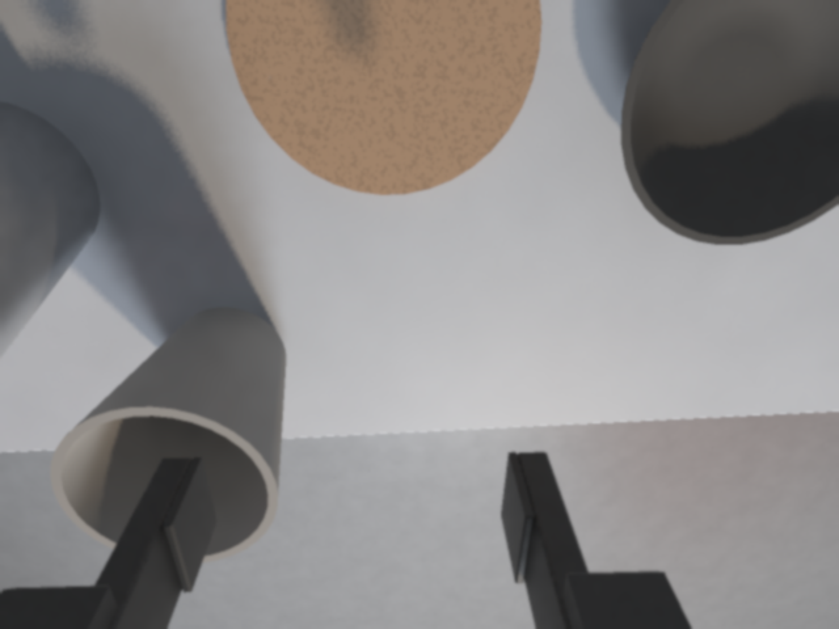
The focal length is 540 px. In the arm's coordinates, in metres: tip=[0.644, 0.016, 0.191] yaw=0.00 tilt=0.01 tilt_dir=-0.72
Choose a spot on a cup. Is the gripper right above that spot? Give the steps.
Cup: pixel (202, 387)
Where the gripper would land: (370, 303)
Gap right in the picture ≈ -0.048 m
Gap up in the picture ≈ 0.005 m (measured parallel to the ground, though from here the point appears below the landing spot)
Picture right, in the arm's axes = (cos(yaw), sin(yaw)) = (cos(0.00), sin(0.00)) = (1.000, 0.000)
Picture up, in the arm's axes = (-sin(yaw), cos(yaw)) = (0.000, 1.000)
Move = gap right × picture right + gap up × picture up = -0.048 × (1.000, 0.000) + 0.005 × (0.000, 1.000) = (-0.048, 0.005) m
New position = tip + move = (0.644, 0.016) + (-0.048, 0.005) = (0.596, 0.021) m
Length of the move = √((-0.048)² + 0.005²) = 0.048 m
Lined up (within 0.02 m)? 0.048 ≥ 0.02, so no
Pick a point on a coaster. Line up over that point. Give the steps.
Coaster: pixel (386, 83)
Where the gripper would land: (370, 303)
Gap right in the picture ≈ 0.008 m
Gap up in the picture ≈ 0.084 m
Picture right, in the arm's axes = (cos(yaw), sin(yaw)) = (cos(0.00), sin(0.00)) = (1.000, 0.000)
Picture up, in the arm's axes = (-sin(yaw), cos(yaw)) = (0.000, 1.000)
Move = gap right × picture right + gap up × picture up = 0.008 × (1.000, 0.000) + 0.084 × (0.000, 1.000) = (0.008, 0.084) m
New position = tip + move = (0.644, 0.016) + (0.008, 0.084) = (0.652, 0.100) m
Length of the move = √(0.008² + 0.084²) = 0.084 m
Lined up before moving (within 0.02 m)? 0.084 ≥ 0.02, so no
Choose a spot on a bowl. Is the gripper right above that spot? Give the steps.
Bowl: pixel (736, 118)
Where the gripper would land: (370, 303)
Gap right in the picture ≈ 0.131 m
Gap up in the picture ≈ 0.073 m
Picture right, in the arm's axes = (cos(yaw), sin(yaw)) = (cos(0.00), sin(0.00)) = (1.000, 0.000)
Picture up, in the arm's axes = (-sin(yaw), cos(yaw)) = (0.000, 1.000)
Move = gap right × picture right + gap up × picture up = 0.131 × (1.000, 0.000) + 0.073 × (0.000, 1.000) = (0.131, 0.073) m
New position = tip + move = (0.644, 0.016) + (0.131, 0.073) = (0.775, 0.089) m
Length of the move = √(0.131² + 0.073²) = 0.150 m
Lined up (within 0.02 m)? 0.150 ≥ 0.02, so no
